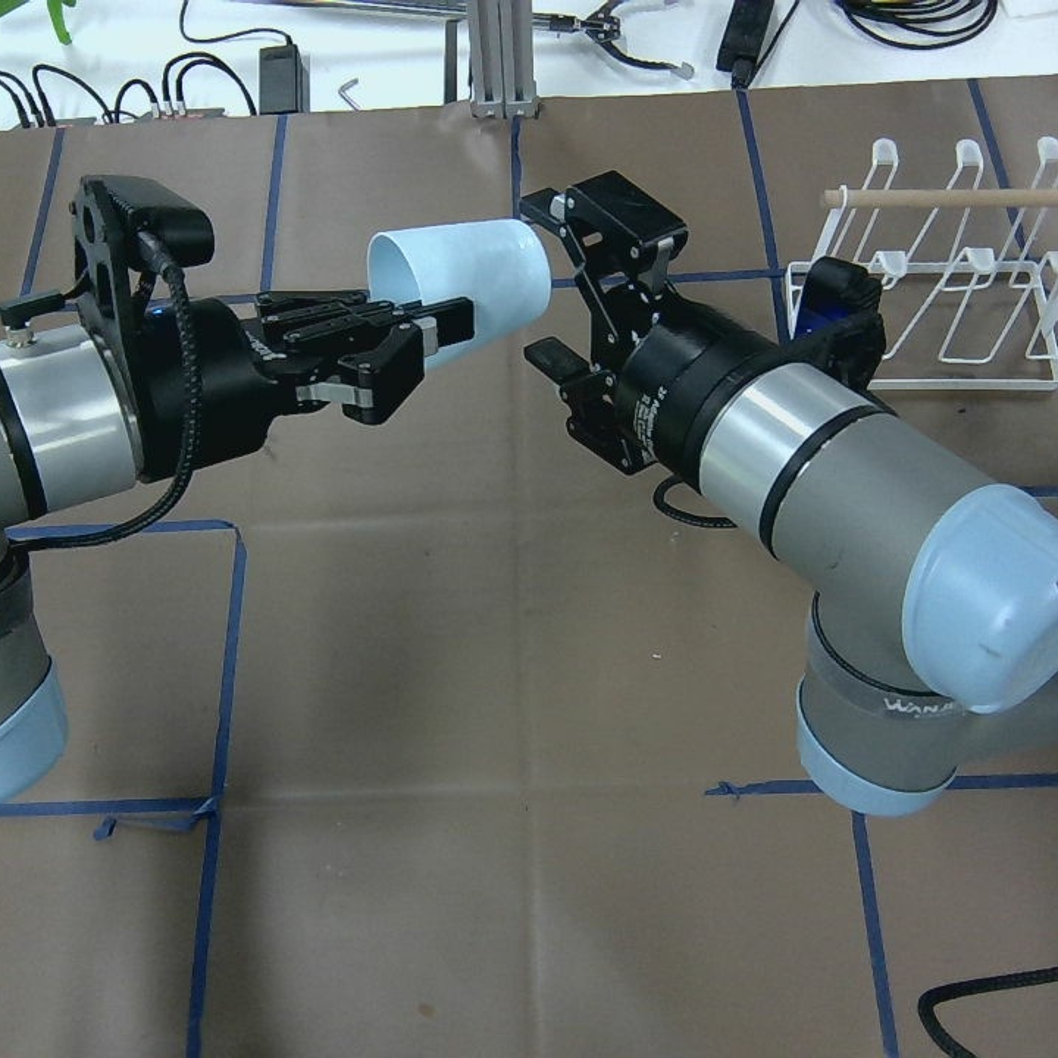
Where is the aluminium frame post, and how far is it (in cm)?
(503, 85), 103.2 cm
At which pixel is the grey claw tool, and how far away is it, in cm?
(603, 25), 122.1 cm
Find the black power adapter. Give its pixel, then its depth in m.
(284, 77), 1.204 m
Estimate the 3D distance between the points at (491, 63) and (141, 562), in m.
0.581
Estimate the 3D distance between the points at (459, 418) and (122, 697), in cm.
37.2
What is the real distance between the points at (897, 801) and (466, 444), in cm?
52.6
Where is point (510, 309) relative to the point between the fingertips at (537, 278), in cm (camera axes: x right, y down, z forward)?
-1.5, 1.9, -0.9
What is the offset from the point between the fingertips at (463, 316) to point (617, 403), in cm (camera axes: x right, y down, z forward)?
7.5, 5.3, -6.1
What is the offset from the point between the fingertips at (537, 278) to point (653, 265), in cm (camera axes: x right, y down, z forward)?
5.0, 1.8, -9.8
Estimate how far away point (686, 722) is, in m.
0.802
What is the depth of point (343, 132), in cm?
108.1
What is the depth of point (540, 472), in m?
0.898
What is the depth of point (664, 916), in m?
0.744
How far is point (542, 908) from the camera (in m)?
0.748
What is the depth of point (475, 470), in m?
0.905
